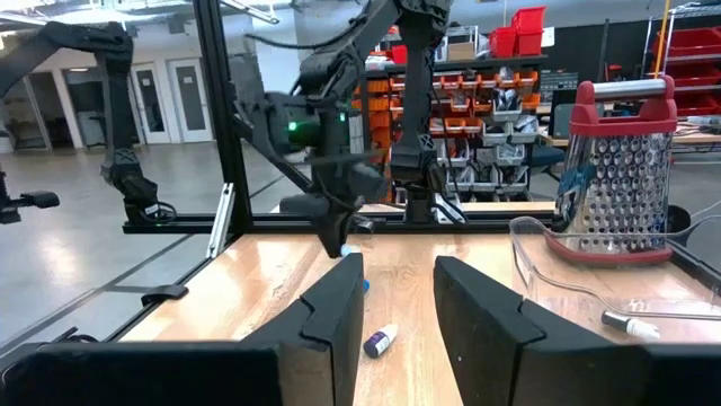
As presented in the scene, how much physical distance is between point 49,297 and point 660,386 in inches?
123.08

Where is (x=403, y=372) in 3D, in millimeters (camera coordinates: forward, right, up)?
(364, 42, -168)

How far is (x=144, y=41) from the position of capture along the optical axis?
15.711 ft

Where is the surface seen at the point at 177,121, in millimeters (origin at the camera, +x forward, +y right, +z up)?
(5053, -2557, 1162)

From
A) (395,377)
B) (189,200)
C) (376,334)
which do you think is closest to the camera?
(395,377)

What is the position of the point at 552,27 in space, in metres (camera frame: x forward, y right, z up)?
(3.764, 1.985, 1.839)

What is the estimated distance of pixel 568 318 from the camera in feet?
1.394

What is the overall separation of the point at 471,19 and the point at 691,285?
4.579 m

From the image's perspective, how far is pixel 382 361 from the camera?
15.01 inches

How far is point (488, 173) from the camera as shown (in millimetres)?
2367

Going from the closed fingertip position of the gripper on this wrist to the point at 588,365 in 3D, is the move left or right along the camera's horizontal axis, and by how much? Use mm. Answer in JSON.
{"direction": "right", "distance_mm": 17}

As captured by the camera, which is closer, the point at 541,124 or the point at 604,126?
the point at 604,126

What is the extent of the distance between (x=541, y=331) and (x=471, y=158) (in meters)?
2.389

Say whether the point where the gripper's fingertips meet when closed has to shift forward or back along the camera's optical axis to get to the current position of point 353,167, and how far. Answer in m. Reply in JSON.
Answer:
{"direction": "forward", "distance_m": 0.359}

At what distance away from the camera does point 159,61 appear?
483.6cm

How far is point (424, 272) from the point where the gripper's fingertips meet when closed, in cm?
46.0

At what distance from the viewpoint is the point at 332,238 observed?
20.10 inches

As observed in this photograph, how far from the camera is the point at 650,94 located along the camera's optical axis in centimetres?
48.3

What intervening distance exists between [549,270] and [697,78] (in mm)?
4352

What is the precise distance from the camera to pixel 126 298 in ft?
7.367

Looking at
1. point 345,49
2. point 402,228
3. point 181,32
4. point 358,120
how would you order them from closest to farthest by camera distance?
1. point 345,49
2. point 402,228
3. point 358,120
4. point 181,32

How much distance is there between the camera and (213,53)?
643 millimetres

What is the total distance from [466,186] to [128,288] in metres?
2.335

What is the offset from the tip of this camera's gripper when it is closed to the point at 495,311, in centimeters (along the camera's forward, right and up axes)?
(-4.0, 1.5, -0.2)

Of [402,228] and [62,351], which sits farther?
[402,228]

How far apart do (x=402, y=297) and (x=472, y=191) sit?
2078 mm

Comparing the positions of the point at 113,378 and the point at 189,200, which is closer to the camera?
the point at 113,378
